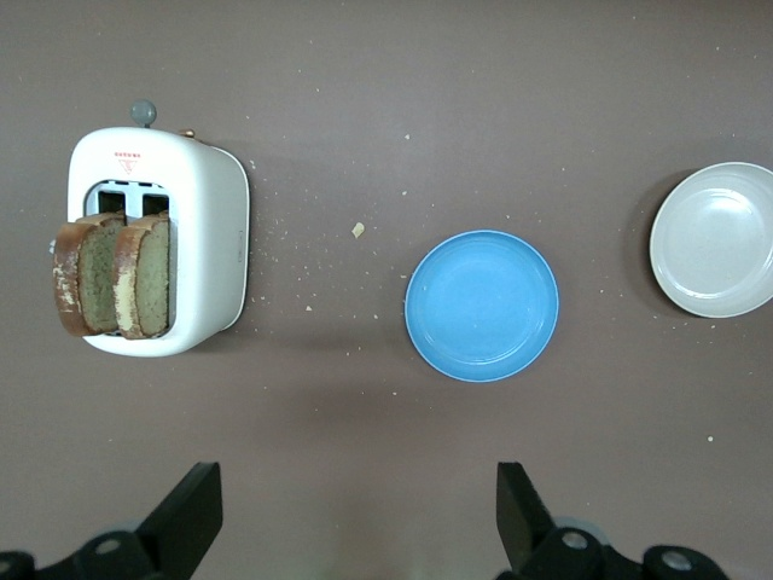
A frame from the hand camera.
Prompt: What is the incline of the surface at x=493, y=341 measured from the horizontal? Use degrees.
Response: 1

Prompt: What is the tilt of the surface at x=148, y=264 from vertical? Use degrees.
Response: 6

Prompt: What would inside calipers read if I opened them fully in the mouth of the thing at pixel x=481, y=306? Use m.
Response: 0.19

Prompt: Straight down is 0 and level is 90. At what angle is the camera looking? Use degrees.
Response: 9

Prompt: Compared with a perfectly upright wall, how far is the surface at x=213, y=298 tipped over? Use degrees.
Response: 2

